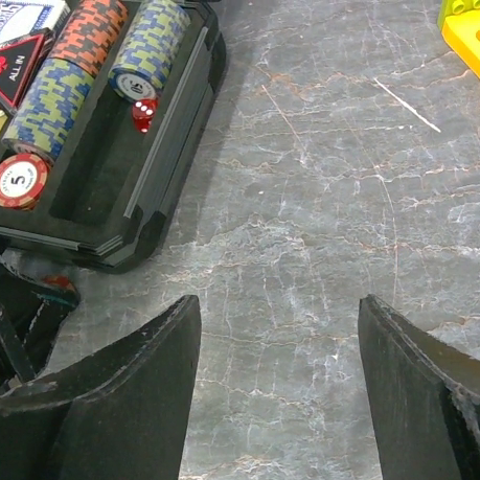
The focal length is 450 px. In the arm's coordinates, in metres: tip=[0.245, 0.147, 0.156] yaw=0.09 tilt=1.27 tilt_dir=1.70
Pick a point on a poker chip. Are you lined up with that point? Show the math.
Poker chip: at (19, 178)
Spot straight below the gripper: (313, 364)
Gap right in the picture ~ -0.183 m
Gap up in the picture ~ 0.115 m
Picture right, in the arm's axes = (cos(yaw), sin(yaw)) = (cos(0.09), sin(0.09)) = (0.996, 0.090)
Picture up, in the arm's axes = (-sin(yaw), cos(yaw)) = (-0.090, 0.996)
Move = gap right * picture right + gap up * picture up = -0.183 * (0.996, 0.090) + 0.115 * (-0.090, 0.996) = (-0.193, 0.098) m
New position = tip + move = (0.245, 0.147) + (-0.193, 0.098) = (0.052, 0.245) m
Length of the move = sqrt((-0.193)**2 + 0.098**2) = 0.216 m
Lined up (within 0.02 m)? 0.216 >= 0.02, so no
